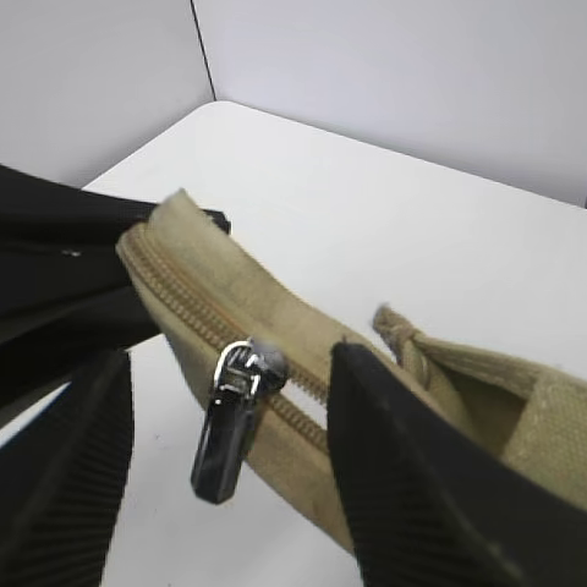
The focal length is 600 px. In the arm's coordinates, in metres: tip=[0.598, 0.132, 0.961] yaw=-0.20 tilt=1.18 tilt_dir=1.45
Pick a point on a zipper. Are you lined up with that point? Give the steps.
Zipper: at (198, 312)
Where the gripper would land if lowered straight down: (233, 402)
Gap right in the picture ≈ -0.006 m
Gap up in the picture ≈ 0.017 m
Picture right, in the arm's axes = (cos(yaw), sin(yaw)) = (cos(-0.20), sin(-0.20)) = (0.980, -0.199)
Picture up, in the arm's axes = (-sin(yaw), cos(yaw)) = (0.199, 0.980)
Move = gap right × picture right + gap up × picture up = -0.006 × (0.980, -0.199) + 0.017 × (0.199, 0.980) = (-0.002, 0.018) m
Goal = tip + move = (0.598, 0.132) + (-0.002, 0.018) = (0.596, 0.150) m
Length of the move = √((-0.002)² + 0.018²) = 0.018 m
Lined up (within 0.02 m)? 0.018 < 0.02, so yes
